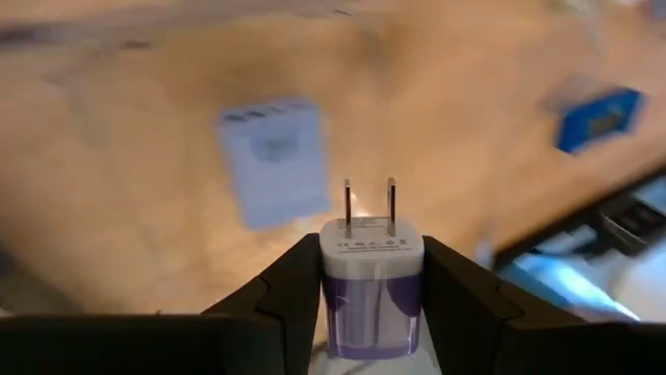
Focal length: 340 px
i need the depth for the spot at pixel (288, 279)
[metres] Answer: Roughly 0.073 m from the viewpoint.
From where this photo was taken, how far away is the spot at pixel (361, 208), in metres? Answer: Estimated at 0.231 m.
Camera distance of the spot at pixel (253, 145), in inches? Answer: Close to 6.6 in.
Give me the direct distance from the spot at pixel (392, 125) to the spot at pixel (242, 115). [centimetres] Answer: Straight line: 8.9 cm.
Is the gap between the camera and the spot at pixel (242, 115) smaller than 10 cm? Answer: No
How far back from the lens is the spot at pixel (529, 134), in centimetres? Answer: The depth is 25.5 cm.
